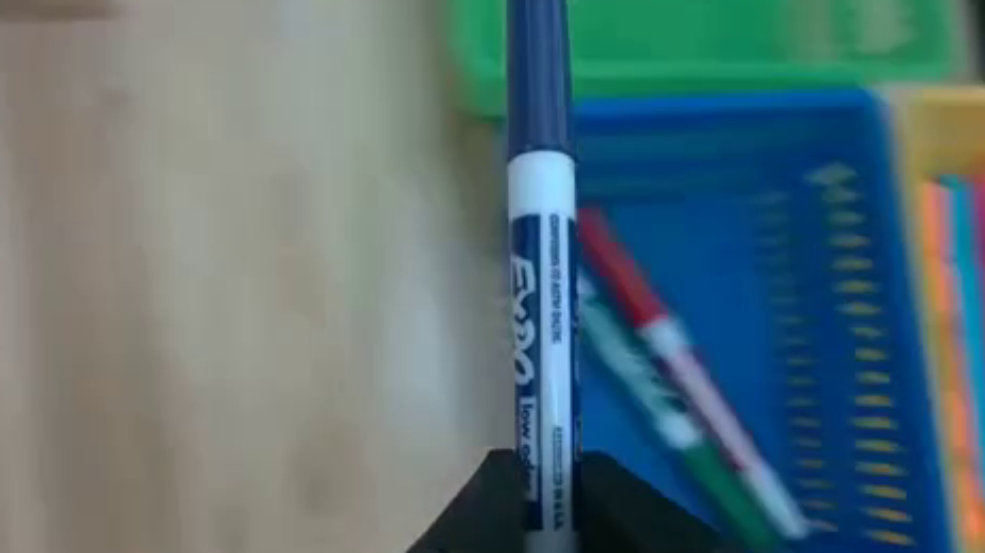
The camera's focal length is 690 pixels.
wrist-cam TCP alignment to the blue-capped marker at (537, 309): Left by 0.2 centimetres and up by 2.5 centimetres
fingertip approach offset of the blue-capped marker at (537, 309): 0.6 centimetres
